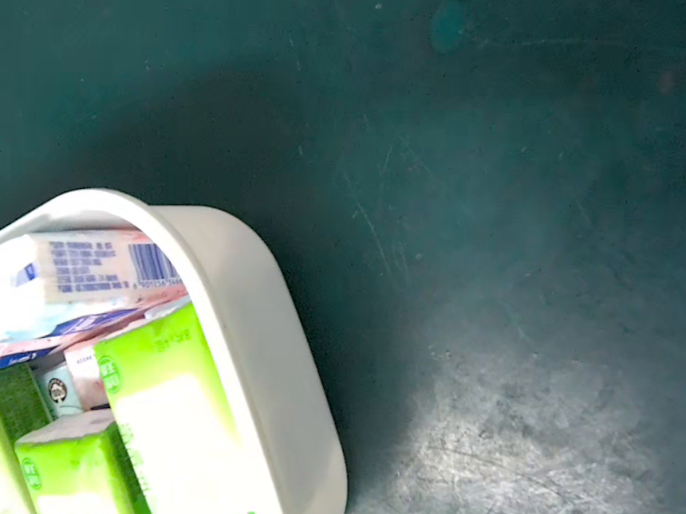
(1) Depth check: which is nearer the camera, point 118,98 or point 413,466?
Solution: In the comparison between point 118,98 and point 413,466, the closer to the camera is point 413,466.
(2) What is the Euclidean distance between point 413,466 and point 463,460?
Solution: distance from point 413,466 to point 463,460 is roughly 0.8 inches
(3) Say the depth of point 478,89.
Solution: The photo places point 478,89 at a depth of 7.3 inches.
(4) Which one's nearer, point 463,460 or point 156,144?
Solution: When point 463,460 and point 156,144 are compared by distance to the camera, the closer is point 463,460.
